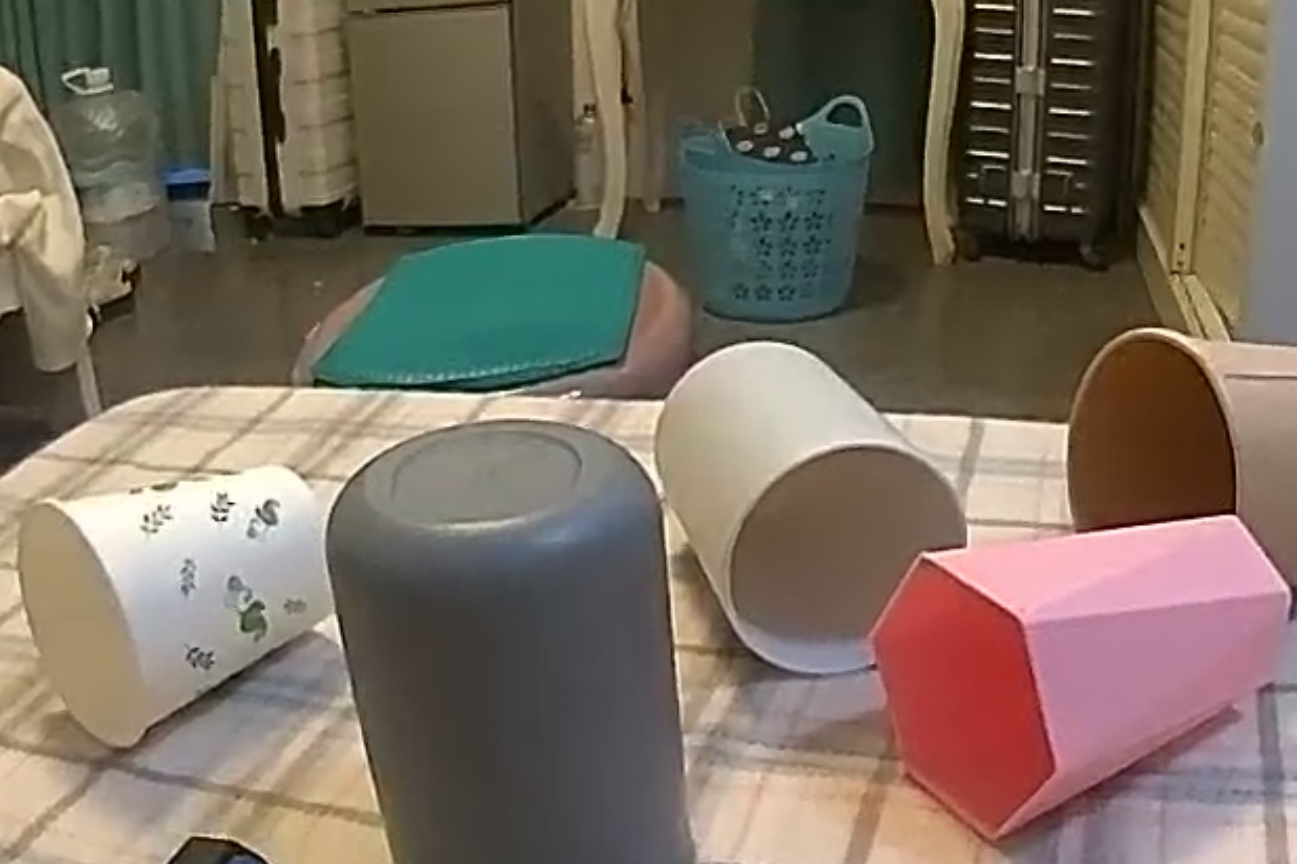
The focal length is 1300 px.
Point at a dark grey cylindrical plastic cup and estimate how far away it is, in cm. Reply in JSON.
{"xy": [499, 562], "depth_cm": 22.8}
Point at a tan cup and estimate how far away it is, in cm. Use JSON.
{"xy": [1176, 429], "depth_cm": 41.5}
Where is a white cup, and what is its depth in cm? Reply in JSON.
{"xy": [160, 591], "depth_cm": 30.8}
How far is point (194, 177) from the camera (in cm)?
309.4
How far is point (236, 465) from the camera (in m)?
0.50
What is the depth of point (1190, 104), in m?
2.05
